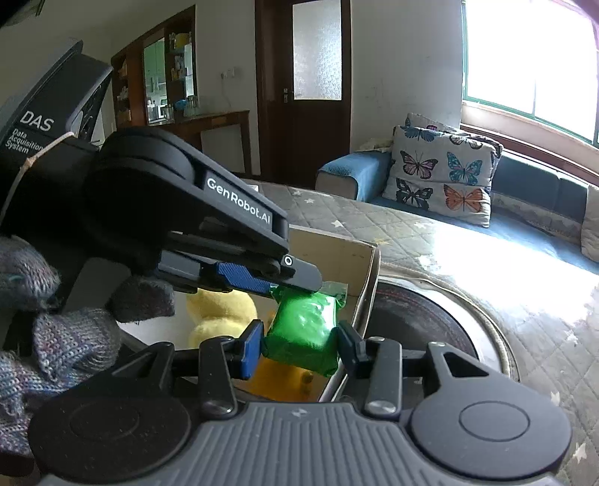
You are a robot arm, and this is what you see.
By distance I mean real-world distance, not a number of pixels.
the spot at pixel (242, 232) to the spot at pixel (295, 138) dist - 239.0 cm
point-to-point distance the spot at pixel (254, 346)–the spot at pixel (473, 178) - 151.2 cm
the spot at pixel (102, 240) to the spot at pixel (380, 163) straight line - 148.8 cm
the spot at pixel (102, 240) z distance from camera - 8.8 cm
depth of the spot at pixel (254, 346) - 11.0 cm
estimated depth of the spot at pixel (295, 138) - 225.7 cm
farther of the spot at pixel (473, 178) and the spot at pixel (242, 232) - the spot at pixel (473, 178)
